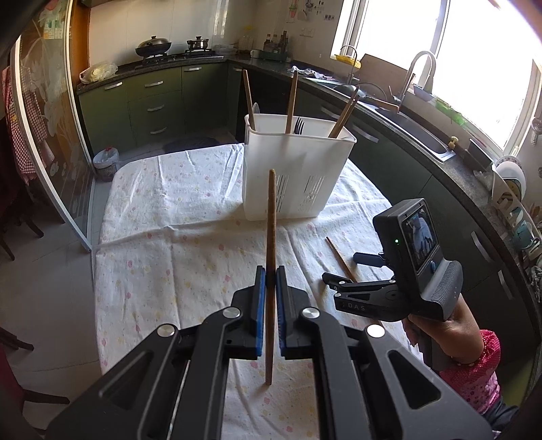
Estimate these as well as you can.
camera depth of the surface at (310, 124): 0.273 m
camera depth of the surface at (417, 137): 0.808 m
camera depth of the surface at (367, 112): 0.662 m
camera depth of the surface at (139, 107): 1.236 m
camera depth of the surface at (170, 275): 0.255 m
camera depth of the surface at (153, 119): 1.402 m
